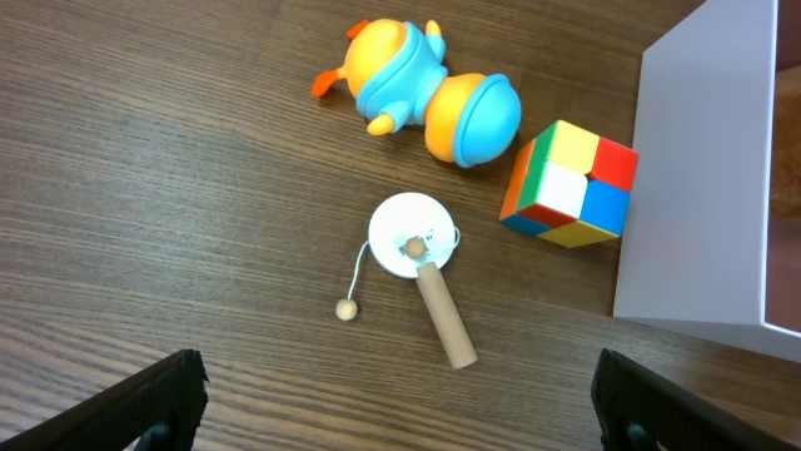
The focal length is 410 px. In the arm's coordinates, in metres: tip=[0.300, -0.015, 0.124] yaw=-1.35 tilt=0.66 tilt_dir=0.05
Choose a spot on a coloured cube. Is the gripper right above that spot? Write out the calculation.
Coloured cube: at (570, 184)
Where the gripper would land: (367, 333)
Offset right in the image ≈ 0.100 m
Offset up in the image ≈ 0.077 m
Image right, in the arm's axes = (cos(yaw), sin(yaw)) = (cos(-1.35), sin(-1.35)) = (0.219, -0.976)
Image up, in the arm's axes = (-sin(yaw), cos(yaw)) = (0.976, 0.219)
Move = offset right × image right + offset up × image up = 0.100 × (0.219, -0.976) + 0.077 × (0.976, 0.219) = (0.097, -0.081) m
New position = tip + move = (0.300, -0.015) + (0.097, -0.081) = (0.397, -0.096) m
Distance to move = √(0.097² + (-0.081)²) = 0.126 m
Lined up (within 0.02 m)? 0.126 ≥ 0.02, so no
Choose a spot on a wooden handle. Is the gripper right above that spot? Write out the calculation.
Wooden handle: at (446, 315)
Where the gripper would land: (367, 333)
Offset right in the image ≈ 0.041 m
Offset up in the image ≈ 0.010 m
Image right, in the arm's axes = (cos(yaw), sin(yaw)) = (cos(-1.35), sin(-1.35)) = (0.219, -0.976)
Image up, in the arm's axes = (-sin(yaw), cos(yaw)) = (0.976, 0.219)
Move = offset right × image right + offset up × image up = 0.041 × (0.219, -0.976) + 0.010 × (0.976, 0.219) = (0.019, -0.038) m
New position = tip + move = (0.300, -0.015) + (0.019, -0.038) = (0.319, -0.053) m
Distance to move = √(0.019² + (-0.038)²) = 0.042 m
Lined up (within 0.02 m)? 0.042 ≥ 0.02, so no
